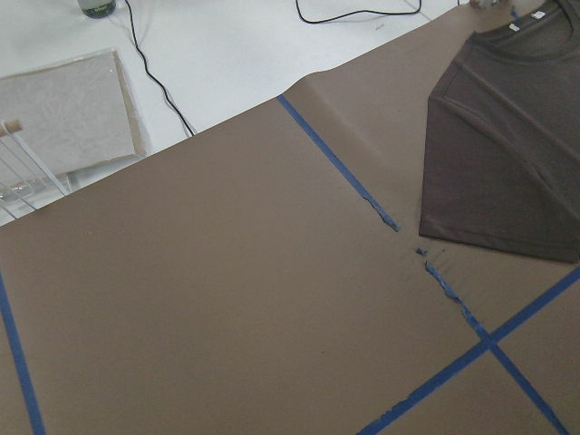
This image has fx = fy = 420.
How far back from the lens is point <441, 62>? Answer in mm.
Answer:
about 615 millimeters
Point <106, 35>: less than 2000 millimeters from camera?
Answer:
yep
How far away does point <541, 221> sit from the point where this was shot? Answer in mm.
Answer:
about 480 millimeters
So how far away from us is point <179, 105> in this picture? Answer in mm.
Answer:
about 728 millimeters
How do point <572, 362> and point <376, 59> compare, which is closer to the camera?
Answer:
point <572, 362>
Work out how far point <313, 46> is from the camera's viewpoint. Answer in mm.
Answer:
about 794 millimeters
